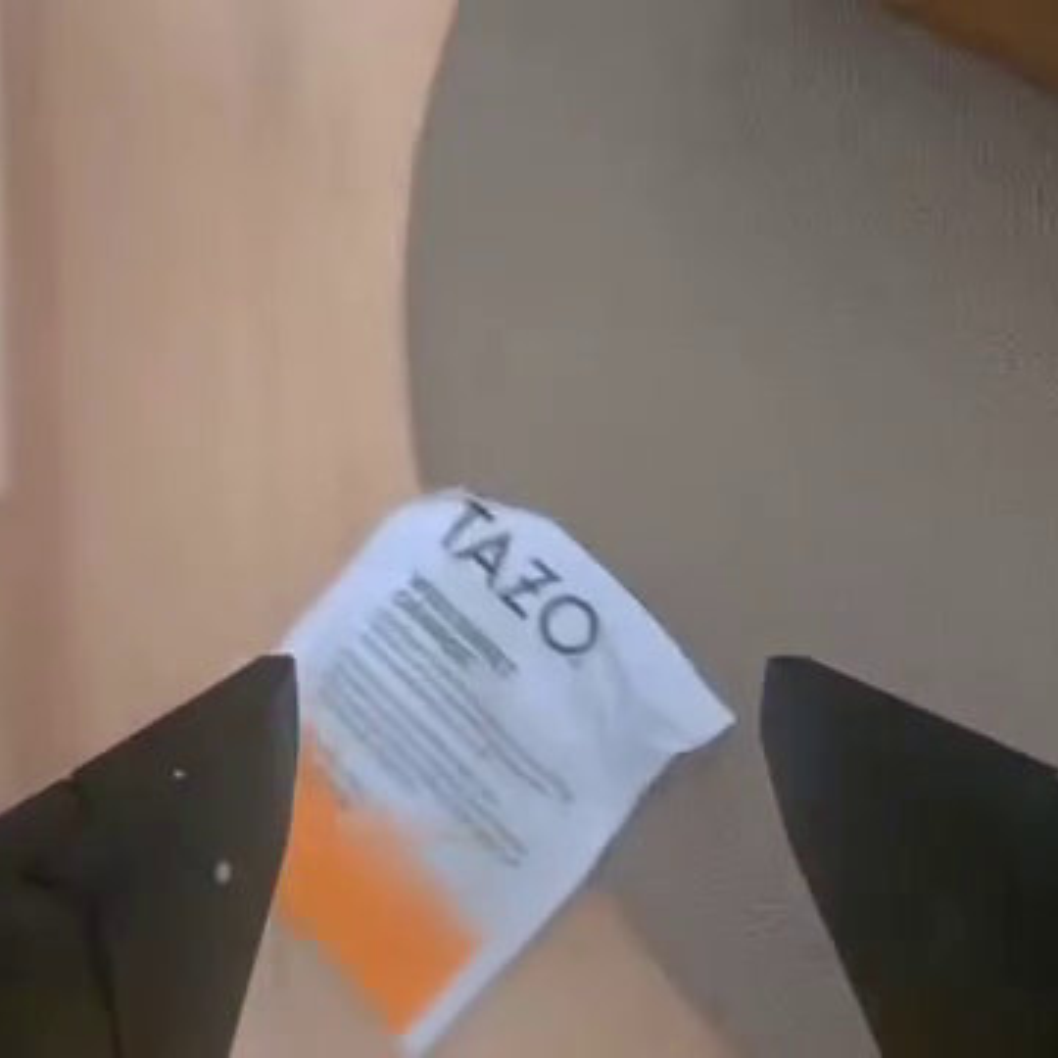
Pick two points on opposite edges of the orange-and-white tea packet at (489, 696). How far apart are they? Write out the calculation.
Physical span ≈ 8.2 cm
Edges: (283, 923), (603, 571)
Span in the image = √((603 − 283)² + (923 − 571)²) = 476 px
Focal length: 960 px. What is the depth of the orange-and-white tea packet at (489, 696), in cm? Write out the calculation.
Distance from the camera = focal length × physical span / span in the image = 960 × 8.2 / 476 = 16.5 cm
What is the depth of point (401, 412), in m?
0.180
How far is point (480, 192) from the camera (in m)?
0.187
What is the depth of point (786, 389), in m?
0.164
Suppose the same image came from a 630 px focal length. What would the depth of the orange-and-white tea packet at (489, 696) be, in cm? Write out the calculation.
Distance from the camera = focal length × physical span / span in the image = 630 × 8.2 / 476 = 10.9 cm
